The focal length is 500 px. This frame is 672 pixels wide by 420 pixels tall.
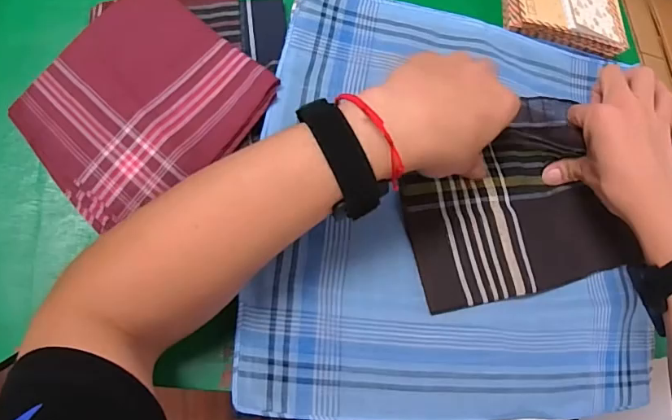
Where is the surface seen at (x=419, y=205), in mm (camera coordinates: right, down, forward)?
(64, -4, 380)

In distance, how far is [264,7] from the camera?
1.403 ft

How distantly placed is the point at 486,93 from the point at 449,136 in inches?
2.06

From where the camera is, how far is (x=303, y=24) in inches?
15.83

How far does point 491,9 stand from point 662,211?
284mm

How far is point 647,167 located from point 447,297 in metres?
0.18

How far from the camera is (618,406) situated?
1.163ft

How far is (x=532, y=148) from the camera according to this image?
416 mm

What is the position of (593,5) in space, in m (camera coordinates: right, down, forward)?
(0.263, -0.217, 0.443)

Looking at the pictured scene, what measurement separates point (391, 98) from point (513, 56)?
0.735ft

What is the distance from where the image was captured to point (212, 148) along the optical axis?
369 mm

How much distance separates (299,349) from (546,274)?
206mm

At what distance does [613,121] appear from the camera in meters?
0.34

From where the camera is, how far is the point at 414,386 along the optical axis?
0.33 m

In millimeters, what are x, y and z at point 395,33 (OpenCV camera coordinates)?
(49, -157, 424)

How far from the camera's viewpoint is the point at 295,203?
0.899ft

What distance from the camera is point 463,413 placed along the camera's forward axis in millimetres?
331
